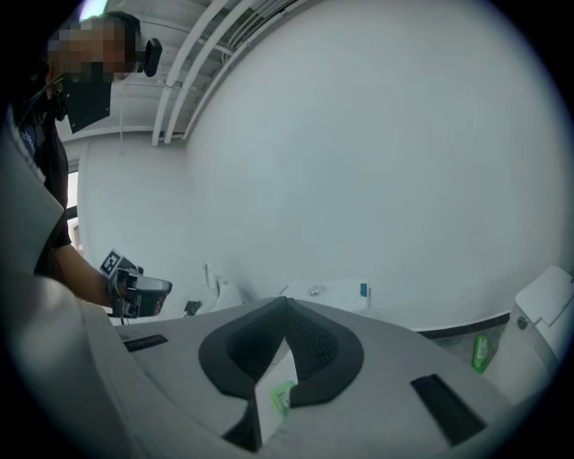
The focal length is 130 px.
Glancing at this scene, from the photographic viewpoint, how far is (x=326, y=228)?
2.803 feet

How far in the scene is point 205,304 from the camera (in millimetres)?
1291

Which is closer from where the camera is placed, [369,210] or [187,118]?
[369,210]

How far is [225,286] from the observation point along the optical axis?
141.5 centimetres

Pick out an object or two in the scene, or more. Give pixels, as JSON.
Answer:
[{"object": "green bottle", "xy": [281, 395]}]

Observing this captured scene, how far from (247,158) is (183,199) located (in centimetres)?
166.4

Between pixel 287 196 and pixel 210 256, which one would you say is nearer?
pixel 287 196

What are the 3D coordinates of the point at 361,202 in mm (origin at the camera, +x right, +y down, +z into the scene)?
(433, -149, 694)

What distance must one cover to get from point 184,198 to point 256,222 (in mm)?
1737

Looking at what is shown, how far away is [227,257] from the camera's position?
172.9 centimetres

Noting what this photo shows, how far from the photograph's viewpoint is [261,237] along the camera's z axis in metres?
1.240

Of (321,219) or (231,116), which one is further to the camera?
(231,116)

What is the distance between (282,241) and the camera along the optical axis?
1.103 metres

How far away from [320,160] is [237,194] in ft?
2.959

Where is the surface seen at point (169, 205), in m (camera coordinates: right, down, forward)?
(-1.902, -0.378, 1.827)

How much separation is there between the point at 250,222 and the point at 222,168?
75.8cm

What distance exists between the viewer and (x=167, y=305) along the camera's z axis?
4.952 feet

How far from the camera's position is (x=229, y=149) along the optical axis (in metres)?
1.288
